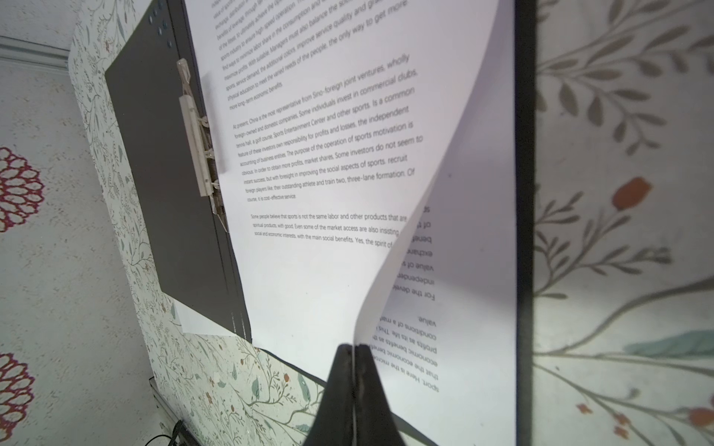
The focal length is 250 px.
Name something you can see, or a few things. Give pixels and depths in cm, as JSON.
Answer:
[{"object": "paper sheet", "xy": [328, 270], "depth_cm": 15.9}]

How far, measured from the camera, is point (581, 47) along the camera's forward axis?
76 mm

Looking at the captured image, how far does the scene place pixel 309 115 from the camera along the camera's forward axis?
144 mm

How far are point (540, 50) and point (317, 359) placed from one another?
0.203 meters

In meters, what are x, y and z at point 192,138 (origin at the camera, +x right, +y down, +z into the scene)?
(-0.126, -0.056, 0.192)

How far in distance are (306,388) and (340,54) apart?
0.227 metres

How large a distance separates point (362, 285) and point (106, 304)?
30.08 inches

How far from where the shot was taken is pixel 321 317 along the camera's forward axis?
0.172 meters

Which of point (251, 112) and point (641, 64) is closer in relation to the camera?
point (641, 64)

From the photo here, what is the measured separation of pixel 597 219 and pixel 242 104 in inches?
7.97

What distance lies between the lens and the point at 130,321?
2.052 ft

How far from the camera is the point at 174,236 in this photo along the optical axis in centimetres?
31.4

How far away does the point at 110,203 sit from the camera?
51.6cm

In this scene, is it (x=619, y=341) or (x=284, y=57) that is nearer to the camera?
(x=619, y=341)

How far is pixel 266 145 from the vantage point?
172 mm

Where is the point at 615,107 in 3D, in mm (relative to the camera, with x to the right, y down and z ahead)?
(78, -31, 75)

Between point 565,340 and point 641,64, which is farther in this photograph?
point 565,340

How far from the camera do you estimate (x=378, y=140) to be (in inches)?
4.78
